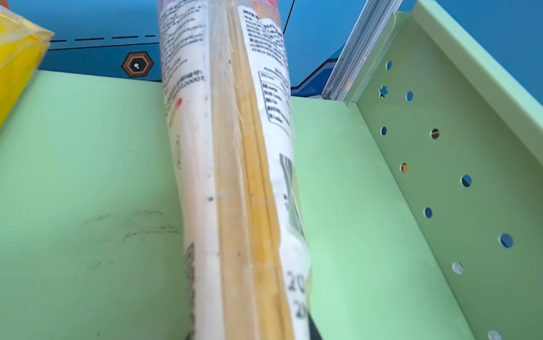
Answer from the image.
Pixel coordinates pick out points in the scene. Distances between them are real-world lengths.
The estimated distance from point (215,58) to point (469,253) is 150 mm.
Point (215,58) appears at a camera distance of 113 mm.
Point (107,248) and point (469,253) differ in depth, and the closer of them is point (107,248).
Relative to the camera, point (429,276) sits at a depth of 173 mm.
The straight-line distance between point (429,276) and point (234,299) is 139 mm.
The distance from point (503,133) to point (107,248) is 179 mm.
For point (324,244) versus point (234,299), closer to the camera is point (234,299).
